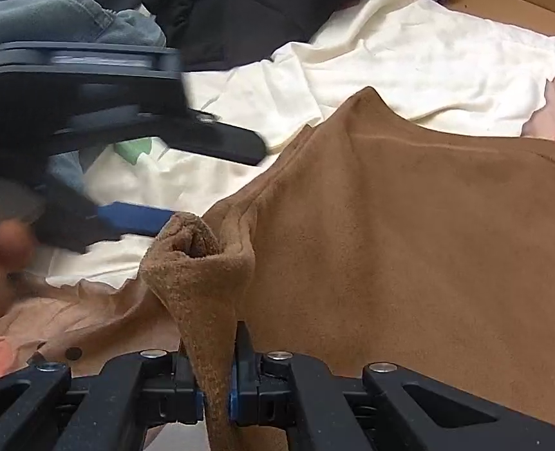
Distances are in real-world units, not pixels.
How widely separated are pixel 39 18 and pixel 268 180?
269 millimetres

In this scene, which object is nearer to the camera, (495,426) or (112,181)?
(495,426)

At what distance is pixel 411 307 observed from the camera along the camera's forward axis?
26.4cm

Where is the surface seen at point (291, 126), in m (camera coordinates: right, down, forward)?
(0.013, -0.080, 0.387)

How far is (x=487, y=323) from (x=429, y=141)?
151 mm

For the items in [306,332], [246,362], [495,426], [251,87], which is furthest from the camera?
[251,87]

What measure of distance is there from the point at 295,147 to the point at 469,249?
0.469ft

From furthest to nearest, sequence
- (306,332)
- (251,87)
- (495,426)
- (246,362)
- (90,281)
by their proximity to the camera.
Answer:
(251,87)
(90,281)
(306,332)
(246,362)
(495,426)

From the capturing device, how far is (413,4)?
0.489m

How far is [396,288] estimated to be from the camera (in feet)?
0.896

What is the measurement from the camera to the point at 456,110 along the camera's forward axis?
379 millimetres

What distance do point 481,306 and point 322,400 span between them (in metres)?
0.209

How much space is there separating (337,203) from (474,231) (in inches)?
3.58

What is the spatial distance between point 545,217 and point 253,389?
0.884ft

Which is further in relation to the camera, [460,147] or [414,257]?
[460,147]

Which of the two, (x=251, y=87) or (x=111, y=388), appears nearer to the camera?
(x=111, y=388)

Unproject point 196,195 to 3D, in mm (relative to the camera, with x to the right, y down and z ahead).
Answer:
(-60, -22, 352)

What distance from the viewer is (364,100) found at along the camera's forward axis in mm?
369

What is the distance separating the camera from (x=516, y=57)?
1.364ft

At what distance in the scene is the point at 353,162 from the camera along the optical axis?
0.326 meters

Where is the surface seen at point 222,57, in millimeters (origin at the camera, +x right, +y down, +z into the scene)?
(-52, -167, 458)

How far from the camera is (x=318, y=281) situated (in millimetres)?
276

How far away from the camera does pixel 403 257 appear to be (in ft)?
0.937
